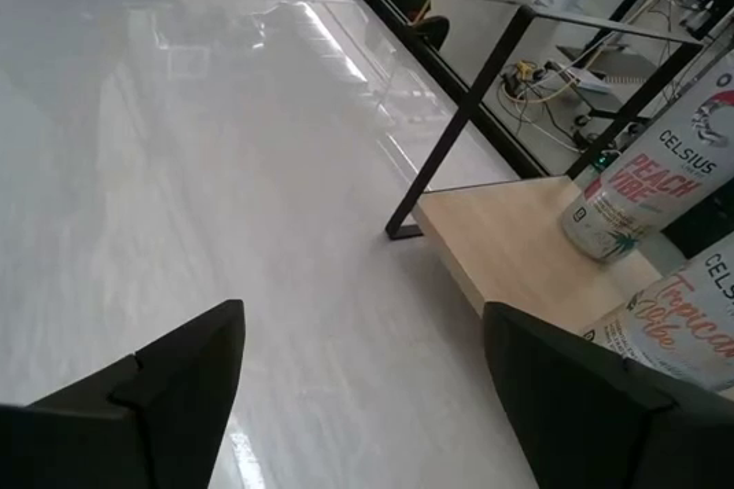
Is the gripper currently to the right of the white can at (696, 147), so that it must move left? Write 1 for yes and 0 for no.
0

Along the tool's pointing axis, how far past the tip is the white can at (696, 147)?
7 in

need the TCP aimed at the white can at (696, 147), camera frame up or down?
up

